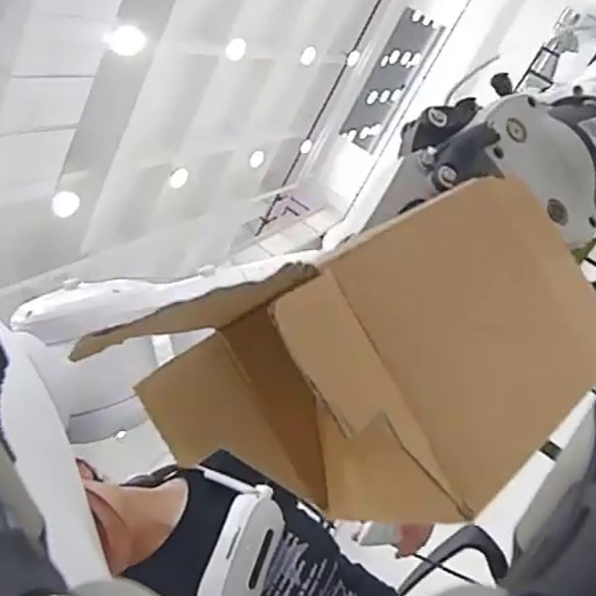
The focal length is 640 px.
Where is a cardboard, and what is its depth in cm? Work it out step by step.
Pixel: (393, 377)
Edge pixels: (349, 242), (461, 519)
Size in pixels = sqrt((461 - 349)^2 + (519 - 242)^2) = 299 px
Actual size ≈ 8.5 cm
Depth = focal length * actual size / size in pixels = 640 * 8.5 / 299 = 18.2 cm
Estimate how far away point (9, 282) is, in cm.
564.4
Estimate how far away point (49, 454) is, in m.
0.379
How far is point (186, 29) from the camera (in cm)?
580.1
